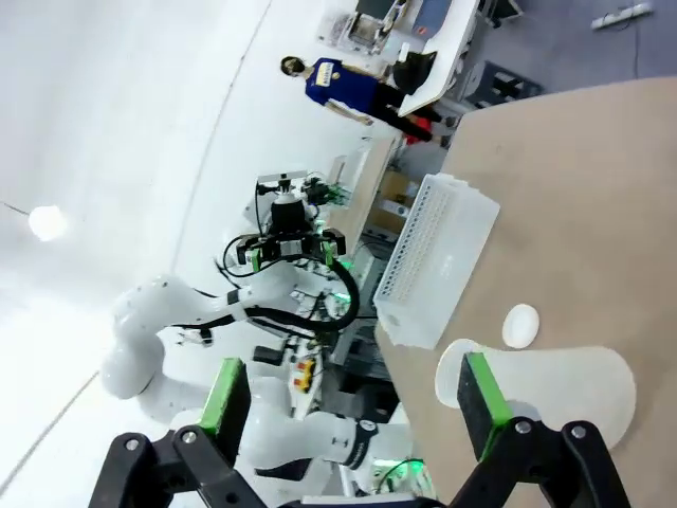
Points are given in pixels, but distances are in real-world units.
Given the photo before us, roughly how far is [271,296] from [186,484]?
635 millimetres

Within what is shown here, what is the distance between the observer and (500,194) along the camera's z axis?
58.2cm

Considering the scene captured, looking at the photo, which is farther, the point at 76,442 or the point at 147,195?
the point at 147,195

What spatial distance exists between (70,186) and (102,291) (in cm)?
140.8

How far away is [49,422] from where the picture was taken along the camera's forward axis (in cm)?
213.8

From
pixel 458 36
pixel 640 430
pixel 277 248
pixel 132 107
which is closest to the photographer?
pixel 640 430

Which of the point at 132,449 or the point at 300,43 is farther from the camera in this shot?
the point at 300,43

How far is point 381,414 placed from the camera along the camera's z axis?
86.21 inches

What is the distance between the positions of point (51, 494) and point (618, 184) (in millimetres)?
3083

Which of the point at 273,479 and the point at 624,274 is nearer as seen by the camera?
the point at 624,274

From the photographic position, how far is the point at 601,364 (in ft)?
0.829

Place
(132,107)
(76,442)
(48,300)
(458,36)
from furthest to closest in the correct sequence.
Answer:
1. (132,107)
2. (48,300)
3. (76,442)
4. (458,36)

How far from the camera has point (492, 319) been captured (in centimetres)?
49.7

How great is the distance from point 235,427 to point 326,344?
193.3 cm

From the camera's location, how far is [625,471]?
0.213m

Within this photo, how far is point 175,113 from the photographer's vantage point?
3.972 m

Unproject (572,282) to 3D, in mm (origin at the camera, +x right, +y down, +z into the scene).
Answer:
(255, 25, 367)

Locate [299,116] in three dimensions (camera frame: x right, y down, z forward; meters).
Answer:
(-0.453, -1.606, 4.131)

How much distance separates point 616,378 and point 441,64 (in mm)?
1218

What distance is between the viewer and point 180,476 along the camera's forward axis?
3.98 inches

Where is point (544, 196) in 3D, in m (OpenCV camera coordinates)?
(0.277, -0.085, 0.465)

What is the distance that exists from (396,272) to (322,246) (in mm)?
312

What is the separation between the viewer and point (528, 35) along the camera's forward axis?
7.416ft
